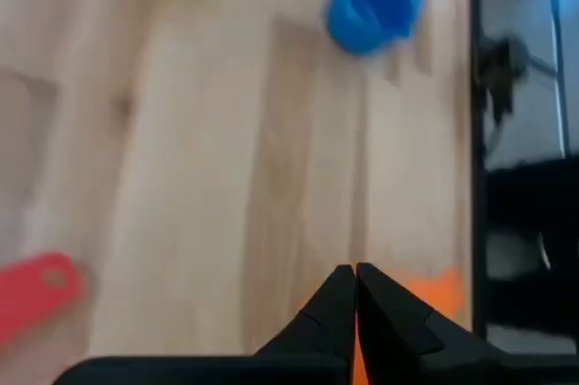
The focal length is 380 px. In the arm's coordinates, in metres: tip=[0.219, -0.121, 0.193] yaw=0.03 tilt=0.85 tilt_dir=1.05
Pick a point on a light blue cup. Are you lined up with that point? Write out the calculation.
Light blue cup: pixel (366, 22)
Where the gripper would land if lowered straight down: (197, 321)
Error right in the image ≈ 0.097 m
Error up in the image ≈ 0.243 m
Image right, in the arm's axes = (cos(yaw), sin(yaw)) = (cos(0.03), sin(0.03)) = (1.000, 0.030)
Image up, in the arm's axes = (-sin(yaw), cos(yaw)) = (-0.030, 1.000)
Move = error right × image right + error up × image up = 0.097 × (1.000, 0.030) + 0.243 × (-0.030, 1.000) = (0.090, 0.246) m
Goal = tip + move = (0.219, -0.121) + (0.090, 0.246) = (0.309, 0.125) m
Length of the move = √(0.090² + 0.246²) = 0.262 m
Lined up (within 0.02 m)? 0.262 ≥ 0.02, so no
